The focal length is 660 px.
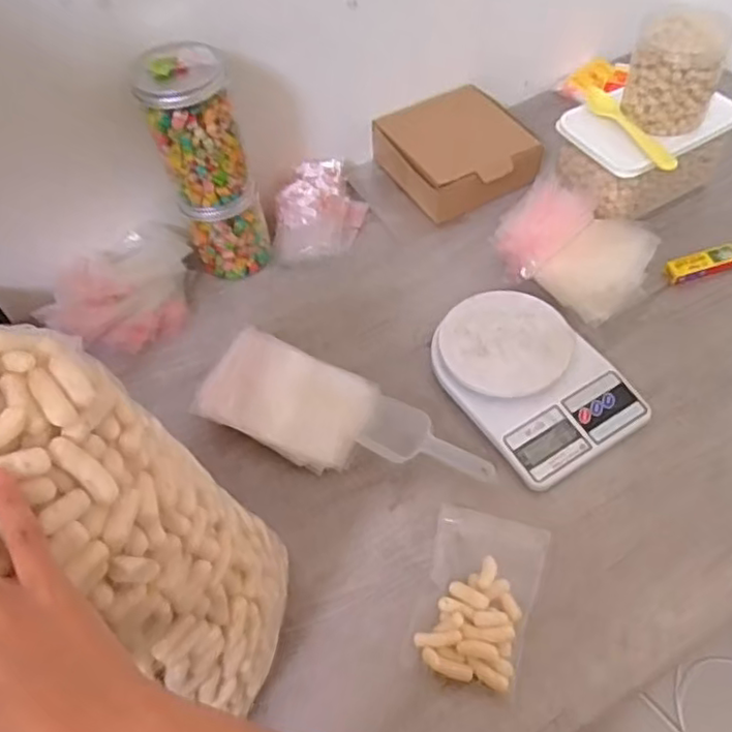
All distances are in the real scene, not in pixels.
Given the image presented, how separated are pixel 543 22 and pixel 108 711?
104.3cm

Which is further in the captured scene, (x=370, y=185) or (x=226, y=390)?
(x=370, y=185)

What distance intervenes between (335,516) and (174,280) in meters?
0.368

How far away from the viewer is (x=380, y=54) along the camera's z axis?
0.916m

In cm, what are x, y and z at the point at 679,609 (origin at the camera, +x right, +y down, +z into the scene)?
(27.3, 21.1, 54.8)

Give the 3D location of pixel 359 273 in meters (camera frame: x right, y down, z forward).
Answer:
(-0.008, -0.114, 0.852)

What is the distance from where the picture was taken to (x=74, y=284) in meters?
0.775

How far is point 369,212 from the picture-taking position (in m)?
0.899

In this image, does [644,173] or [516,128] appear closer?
[644,173]

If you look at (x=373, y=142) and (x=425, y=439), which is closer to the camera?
(x=425, y=439)

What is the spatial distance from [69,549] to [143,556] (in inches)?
1.82

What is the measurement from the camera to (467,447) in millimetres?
672

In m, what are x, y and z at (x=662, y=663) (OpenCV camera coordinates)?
(0.247, 0.247, 0.521)

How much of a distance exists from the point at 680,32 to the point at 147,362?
0.687m

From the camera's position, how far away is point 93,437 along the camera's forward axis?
336mm

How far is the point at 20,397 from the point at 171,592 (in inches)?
5.09

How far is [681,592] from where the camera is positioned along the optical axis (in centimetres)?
55.8

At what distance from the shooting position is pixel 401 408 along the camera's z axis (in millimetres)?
672

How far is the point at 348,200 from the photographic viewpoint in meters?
0.890

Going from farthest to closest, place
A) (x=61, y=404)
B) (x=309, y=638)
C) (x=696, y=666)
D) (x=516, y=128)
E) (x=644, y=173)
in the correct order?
(x=696, y=666), (x=516, y=128), (x=644, y=173), (x=309, y=638), (x=61, y=404)

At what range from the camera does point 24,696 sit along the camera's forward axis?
0.251 metres

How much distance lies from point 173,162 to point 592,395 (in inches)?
19.63

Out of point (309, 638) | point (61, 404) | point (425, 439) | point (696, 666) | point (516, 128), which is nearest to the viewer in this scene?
point (61, 404)
